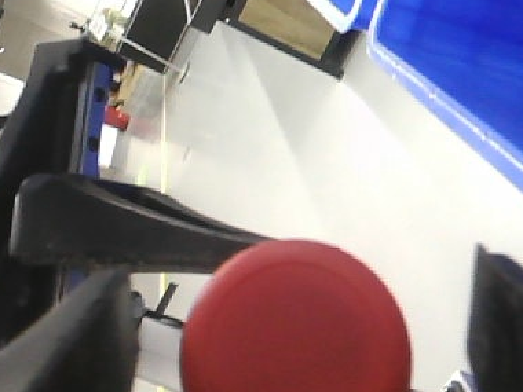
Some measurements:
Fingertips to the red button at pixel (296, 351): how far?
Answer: 0.3 inches
